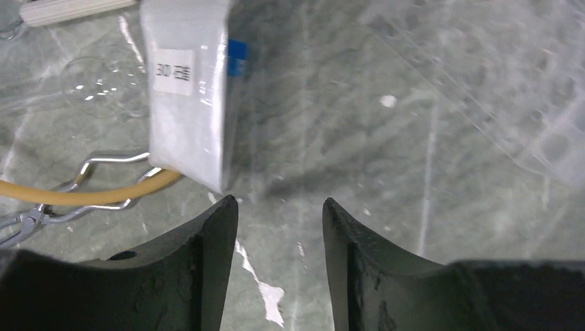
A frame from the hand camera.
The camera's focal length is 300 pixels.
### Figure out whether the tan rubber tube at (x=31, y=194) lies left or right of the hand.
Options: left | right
left

